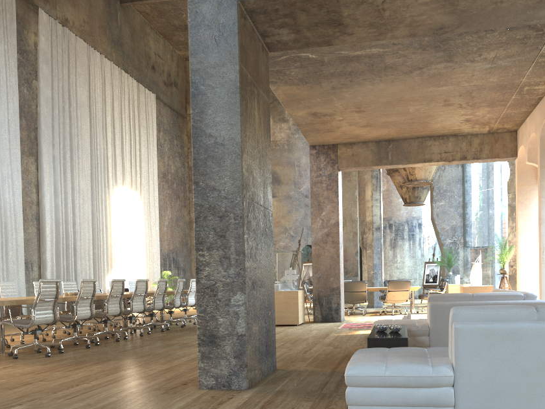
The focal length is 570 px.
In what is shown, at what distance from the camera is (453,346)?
137 inches

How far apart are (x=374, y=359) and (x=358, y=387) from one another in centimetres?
27

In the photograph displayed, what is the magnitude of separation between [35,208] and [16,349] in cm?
963

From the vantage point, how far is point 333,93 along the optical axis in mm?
9350

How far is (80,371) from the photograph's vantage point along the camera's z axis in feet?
19.7

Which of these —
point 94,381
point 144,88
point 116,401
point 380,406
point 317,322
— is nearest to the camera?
point 380,406

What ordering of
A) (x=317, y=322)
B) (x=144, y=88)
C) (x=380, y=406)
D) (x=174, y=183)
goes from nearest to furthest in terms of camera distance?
(x=380, y=406), (x=317, y=322), (x=144, y=88), (x=174, y=183)

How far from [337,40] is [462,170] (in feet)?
44.0

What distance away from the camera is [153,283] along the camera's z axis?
22.1m

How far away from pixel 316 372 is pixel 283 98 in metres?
5.27

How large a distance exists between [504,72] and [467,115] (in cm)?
212

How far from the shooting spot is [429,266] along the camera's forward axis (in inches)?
828

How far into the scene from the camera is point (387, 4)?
5.19 m

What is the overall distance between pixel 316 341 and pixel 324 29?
4.50 m

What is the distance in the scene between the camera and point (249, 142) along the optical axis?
5196 millimetres

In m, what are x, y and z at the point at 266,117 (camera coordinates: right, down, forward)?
(-0.06, -0.85, 5.89)

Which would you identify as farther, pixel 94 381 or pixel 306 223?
pixel 306 223

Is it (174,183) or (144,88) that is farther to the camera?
(174,183)

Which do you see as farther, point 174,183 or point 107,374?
point 174,183

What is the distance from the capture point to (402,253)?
25.1 meters

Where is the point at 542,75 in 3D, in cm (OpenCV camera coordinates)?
(397, -187, 870)

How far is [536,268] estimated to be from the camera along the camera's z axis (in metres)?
11.4

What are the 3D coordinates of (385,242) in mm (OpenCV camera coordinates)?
(5019, 1692, 25295)
